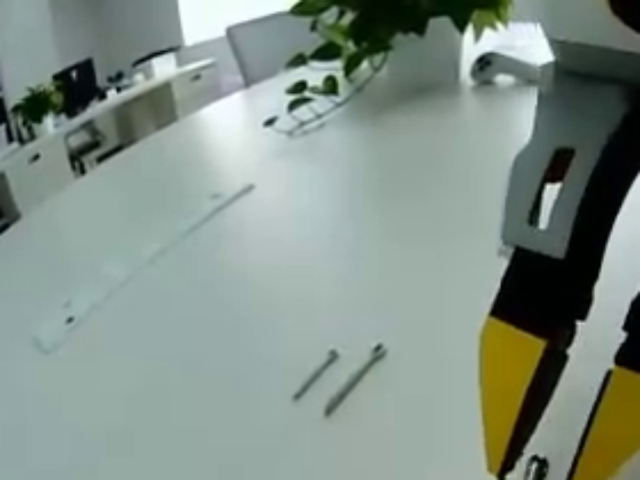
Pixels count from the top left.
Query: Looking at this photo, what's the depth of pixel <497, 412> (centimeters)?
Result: I'd estimate 12.6 cm.
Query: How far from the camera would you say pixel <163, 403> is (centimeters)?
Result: The depth is 27.8 cm.
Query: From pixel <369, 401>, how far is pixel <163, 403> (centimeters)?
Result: That's roughly 13.3 cm.
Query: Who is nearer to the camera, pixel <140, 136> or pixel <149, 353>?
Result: Pretty sure it's pixel <149, 353>.
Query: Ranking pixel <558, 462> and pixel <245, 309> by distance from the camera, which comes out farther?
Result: Pixel <245, 309>, I'd say.
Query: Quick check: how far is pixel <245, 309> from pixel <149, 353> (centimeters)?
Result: About 7.9 cm.
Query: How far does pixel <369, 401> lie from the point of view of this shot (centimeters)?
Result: Roughly 23.5 cm.
